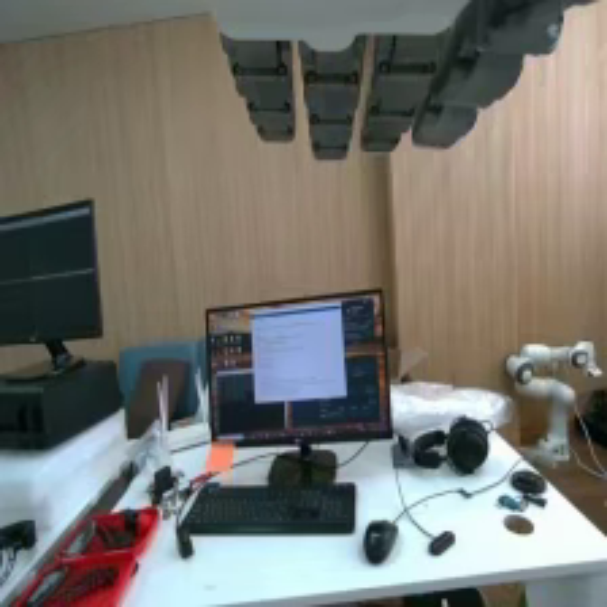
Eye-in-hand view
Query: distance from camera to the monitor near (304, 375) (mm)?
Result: About 1076 millimetres
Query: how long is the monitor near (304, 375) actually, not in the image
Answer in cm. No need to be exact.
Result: About 53 centimetres
